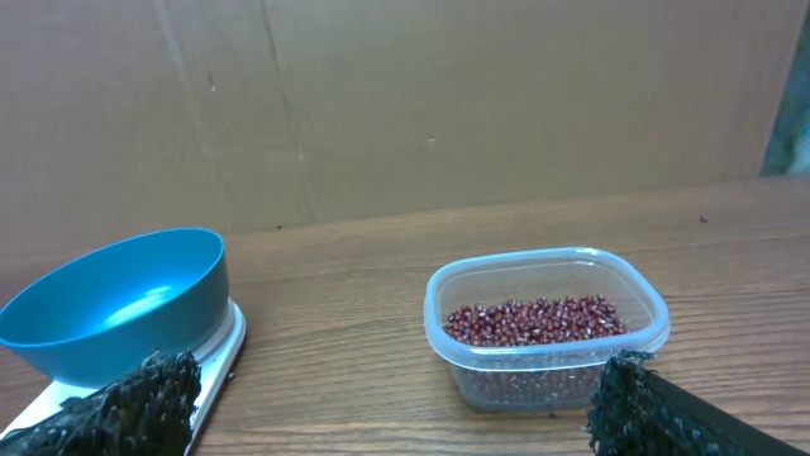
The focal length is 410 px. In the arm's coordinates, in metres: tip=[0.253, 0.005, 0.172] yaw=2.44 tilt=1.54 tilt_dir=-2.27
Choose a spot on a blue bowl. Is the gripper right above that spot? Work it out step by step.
Blue bowl: at (133, 299)
Going straight down, the gripper lands: below the picture
Error right in the picture ≈ -0.291 m
Error up in the picture ≈ 0.261 m
Picture right, in the arm's axes = (cos(yaw), sin(yaw)) = (cos(2.44), sin(2.44)) = (-0.764, 0.645)
Picture up, in the arm's axes = (-sin(yaw), cos(yaw)) = (-0.645, -0.764)
Move = error right × picture right + error up × picture up = -0.291 × (-0.764, 0.645) + 0.261 × (-0.645, -0.764) = (0.054, -0.387) m
Target = tip + move = (0.253, 0.005) + (0.054, -0.387) = (0.307, -0.382) m
Length of the move = √(0.054² + (-0.387)²) = 0.391 m
Lined up (within 0.02 m)? 0.391 ≥ 0.02, so no
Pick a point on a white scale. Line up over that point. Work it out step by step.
White scale: at (215, 354)
Going straight down, the gripper lands: below the picture
Error right in the picture ≈ -0.188 m
Error up in the picture ≈ 0.201 m
Picture right, in the arm's axes = (cos(yaw), sin(yaw)) = (cos(2.44), sin(2.44)) = (-0.764, 0.645)
Picture up, in the arm's axes = (-sin(yaw), cos(yaw)) = (-0.645, -0.764)
Move = error right × picture right + error up × picture up = -0.188 × (-0.764, 0.645) + 0.201 × (-0.645, -0.764) = (0.014, -0.275) m
Target = tip + move = (0.253, 0.005) + (0.014, -0.275) = (0.267, -0.270) m
Length of the move = √(0.014² + (-0.275)²) = 0.275 m
Already lined up (within 0.02 m)? 0.275 ≥ 0.02, so no
